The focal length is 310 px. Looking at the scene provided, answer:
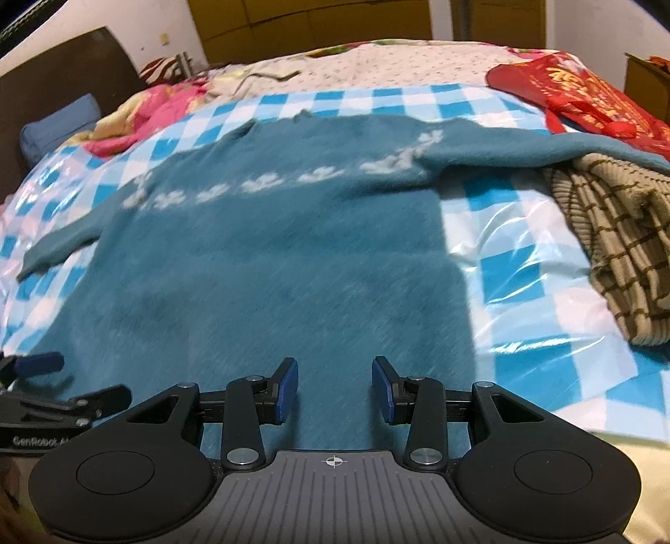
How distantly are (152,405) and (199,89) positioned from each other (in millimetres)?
1177

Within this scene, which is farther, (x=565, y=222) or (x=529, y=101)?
(x=529, y=101)

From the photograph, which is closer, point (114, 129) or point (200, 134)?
point (200, 134)

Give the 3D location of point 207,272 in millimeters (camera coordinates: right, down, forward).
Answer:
(-115, -15, 262)

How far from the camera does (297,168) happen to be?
36.3 centimetres

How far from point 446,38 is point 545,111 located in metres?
2.35

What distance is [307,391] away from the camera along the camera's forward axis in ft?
0.59

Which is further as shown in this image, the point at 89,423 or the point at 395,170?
the point at 395,170

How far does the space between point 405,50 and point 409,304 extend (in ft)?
3.26

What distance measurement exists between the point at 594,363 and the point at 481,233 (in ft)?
0.54

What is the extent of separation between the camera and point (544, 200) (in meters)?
0.27

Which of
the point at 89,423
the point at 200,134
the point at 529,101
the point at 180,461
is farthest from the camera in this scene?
the point at 200,134

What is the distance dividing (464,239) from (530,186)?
0.369 ft

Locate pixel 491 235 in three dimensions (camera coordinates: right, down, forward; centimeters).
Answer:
(14.6, -5.1, 26.6)

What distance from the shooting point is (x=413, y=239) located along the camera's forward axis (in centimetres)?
27.2

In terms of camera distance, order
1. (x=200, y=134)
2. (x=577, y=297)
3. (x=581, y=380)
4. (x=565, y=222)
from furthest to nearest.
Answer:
(x=200, y=134) > (x=565, y=222) > (x=577, y=297) > (x=581, y=380)

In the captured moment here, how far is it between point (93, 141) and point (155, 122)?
0.666ft

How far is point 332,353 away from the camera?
19.2 cm

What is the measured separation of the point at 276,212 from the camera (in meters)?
0.31

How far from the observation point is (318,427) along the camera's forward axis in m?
0.17

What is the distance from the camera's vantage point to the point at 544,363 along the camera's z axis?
0.17 metres

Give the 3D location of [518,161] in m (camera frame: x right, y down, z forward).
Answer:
(0.190, -0.134, 0.266)

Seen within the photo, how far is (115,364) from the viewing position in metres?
0.21
